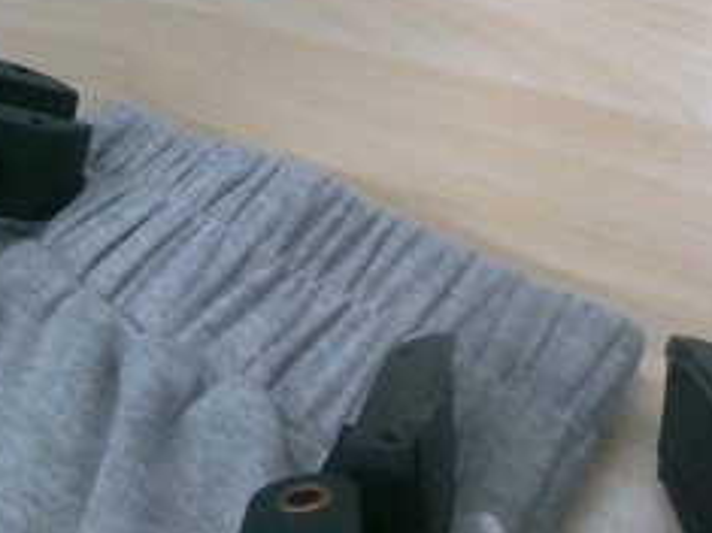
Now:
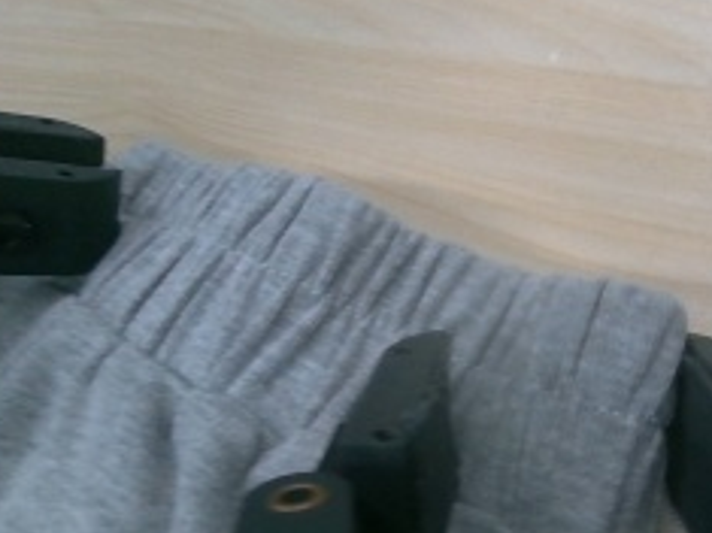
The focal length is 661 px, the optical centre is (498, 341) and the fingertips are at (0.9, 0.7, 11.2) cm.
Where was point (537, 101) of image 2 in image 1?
[497, 113]
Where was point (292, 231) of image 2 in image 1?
[258, 199]
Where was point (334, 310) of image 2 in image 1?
[287, 272]
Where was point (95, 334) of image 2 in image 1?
[55, 276]
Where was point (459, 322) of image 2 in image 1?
[400, 288]
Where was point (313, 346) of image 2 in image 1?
[262, 303]
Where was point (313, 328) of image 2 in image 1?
[264, 286]
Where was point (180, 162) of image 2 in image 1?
[151, 126]
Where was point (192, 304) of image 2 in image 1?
[156, 258]
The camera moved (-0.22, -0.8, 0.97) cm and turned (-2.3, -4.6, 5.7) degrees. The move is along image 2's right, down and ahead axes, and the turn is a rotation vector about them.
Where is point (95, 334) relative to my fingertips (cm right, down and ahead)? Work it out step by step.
Match in image 1: (55, 276)
Lens distortion: small
With the camera's turn undone = (55, 276) rotated by (2.3, 4.6, -5.7) degrees = (122, 293)
Disparity in y = 293 - 334 = -41 px
Pixels from centre = 293 - 341 = -48 px
Depth = (focal length * move down - pixels from centre * move ahead) / disparity = (661 * (-0.8) - (-48) * 0.97) / (-41) = (-528.8 - (-46.56)) / (-41) = -482.24 / (-41) = 11.8 cm
Right of the camera = (x - centre x) * depth / focal length = (95 - 498) * 11.8 / 661 = -7.2 cm
Down from the camera = (y - centre y) * depth / focal length = (334 - 341) * 11.8 / 661 = -0.1 cm
Offset = (right, down, depth) - fingertips = (-7.2, -0.1, 11.8) - (0.9, 0.7, 11.2) = (-8.1, -0.8, 0.6) cm
Between the fingers? no
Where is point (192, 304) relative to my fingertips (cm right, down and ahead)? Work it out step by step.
Match in image 1: (156, 258)
Lens distortion: small
With the camera's turn undone = (156, 258) rotated by (2.3, 4.6, -5.7) degrees = (212, 265)
Disparity in y = 265 - 304 = -39 px
Pixels from centre = 265 - 341 = -76 px
Depth = (focal length * move down - pixels from centre * move ahead) / disparity = (661 * (-0.8) - (-76) * 0.97) / (-39) = (-528.8 - (-73.72)) / (-39) = -455.08 / (-39) = 11.7 cm
Right of the camera = (x - centre x) * depth / focal length = (192 - 498) * 11.7 / 661 = -5.4 cm
Down from the camera = (y - centre y) * depth / focal length = (304 - 341) * 11.7 / 661 = -0.7 cm
Offset = (right, down, depth) - fingertips = (-5.4, -0.7, 11.7) - (0.9, 0.7, 11.2) = (-6.3, -1.4, 0.5) cm
Between the fingers? no
